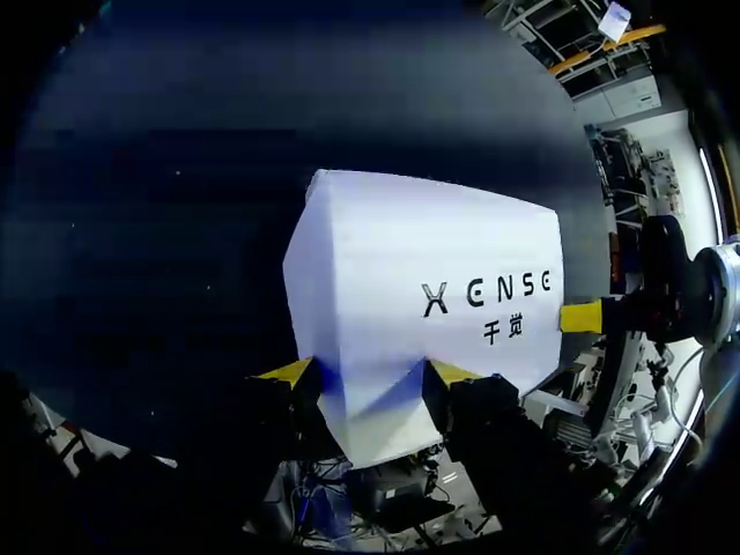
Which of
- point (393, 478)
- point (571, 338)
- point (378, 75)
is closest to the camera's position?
point (378, 75)

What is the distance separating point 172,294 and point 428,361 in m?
0.135

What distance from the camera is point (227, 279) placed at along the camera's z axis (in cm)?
11.2

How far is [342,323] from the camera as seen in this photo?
0.090 metres

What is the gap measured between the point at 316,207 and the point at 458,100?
19.2 cm

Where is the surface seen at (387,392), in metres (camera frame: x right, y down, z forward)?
(0.007, 0.053, 0.097)

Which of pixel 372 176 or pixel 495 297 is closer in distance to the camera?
pixel 372 176

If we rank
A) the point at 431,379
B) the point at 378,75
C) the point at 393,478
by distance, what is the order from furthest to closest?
the point at 393,478, the point at 378,75, the point at 431,379

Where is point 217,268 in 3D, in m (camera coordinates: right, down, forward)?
(-0.081, -0.001, 0.110)

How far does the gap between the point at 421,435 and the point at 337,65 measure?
25.1 cm

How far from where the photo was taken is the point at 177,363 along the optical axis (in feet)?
0.320

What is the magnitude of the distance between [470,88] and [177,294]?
12.07 inches

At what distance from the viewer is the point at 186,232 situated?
0.339 feet

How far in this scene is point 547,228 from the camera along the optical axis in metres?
0.151

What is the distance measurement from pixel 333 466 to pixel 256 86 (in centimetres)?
109.8

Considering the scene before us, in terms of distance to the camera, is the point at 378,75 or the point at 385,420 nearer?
the point at 385,420

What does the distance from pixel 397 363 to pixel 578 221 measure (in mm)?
379

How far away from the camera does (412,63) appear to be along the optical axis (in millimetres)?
163

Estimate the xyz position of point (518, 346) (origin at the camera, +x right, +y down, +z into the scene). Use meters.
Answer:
(0.096, 0.049, 0.135)

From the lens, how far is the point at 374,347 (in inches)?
3.74

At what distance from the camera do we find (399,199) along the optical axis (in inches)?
4.07

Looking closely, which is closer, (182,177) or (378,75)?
(182,177)

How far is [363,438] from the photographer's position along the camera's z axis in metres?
0.096
